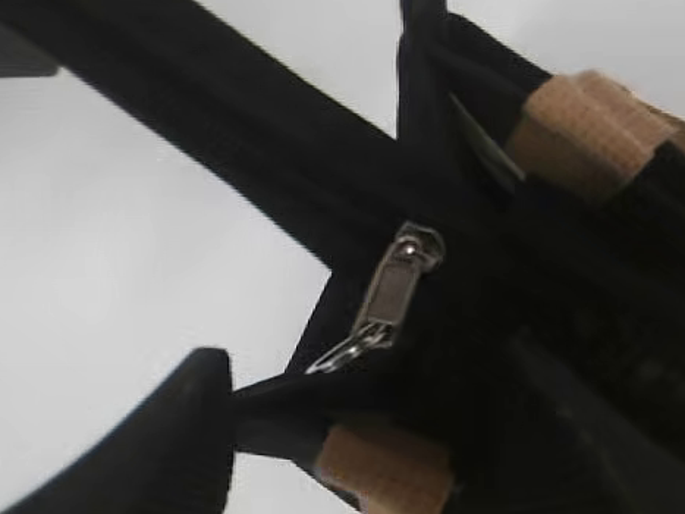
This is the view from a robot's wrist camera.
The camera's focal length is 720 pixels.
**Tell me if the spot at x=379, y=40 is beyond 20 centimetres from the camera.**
Yes.

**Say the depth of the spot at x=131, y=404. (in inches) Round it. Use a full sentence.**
In camera coordinates, the spot at x=131, y=404 has a depth of 13 inches.

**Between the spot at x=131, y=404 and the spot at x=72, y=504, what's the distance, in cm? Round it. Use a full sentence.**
The direct distance between the spot at x=131, y=404 and the spot at x=72, y=504 works out to 27 centimetres.

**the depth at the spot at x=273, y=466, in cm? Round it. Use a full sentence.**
The spot at x=273, y=466 has a depth from the camera of 32 centimetres.

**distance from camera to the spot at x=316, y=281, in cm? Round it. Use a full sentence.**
From the viewpoint of this photo, the spot at x=316, y=281 is 33 centimetres away.

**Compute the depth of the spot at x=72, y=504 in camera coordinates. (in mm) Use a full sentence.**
From where the picture was taken, the spot at x=72, y=504 is about 76 millimetres away.

